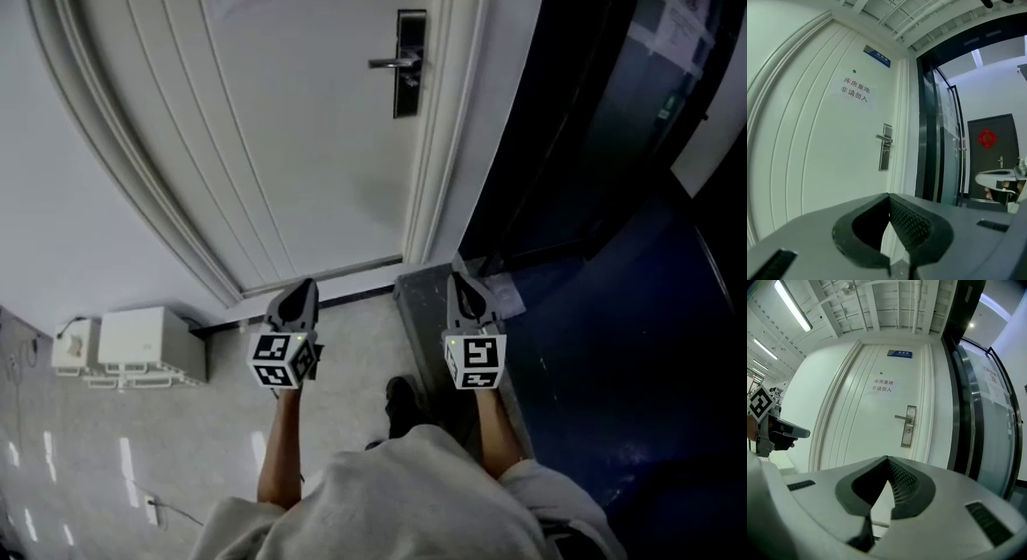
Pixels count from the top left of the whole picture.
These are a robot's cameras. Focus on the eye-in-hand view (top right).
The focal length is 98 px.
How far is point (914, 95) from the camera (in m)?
1.028
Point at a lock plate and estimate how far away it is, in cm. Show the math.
Pixel: (885, 146)
Edge pixels: (883, 125), (886, 170)
Apparent size = sqrt((886 - 883)^2 + (170 - 125)^2) = 45 px
Real size: about 32.7 cm
Distance = focal length * real size / apparent size = 98 * 32.7 / 45 = 71.2 cm
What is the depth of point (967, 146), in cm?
312.8
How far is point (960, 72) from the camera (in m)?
3.509
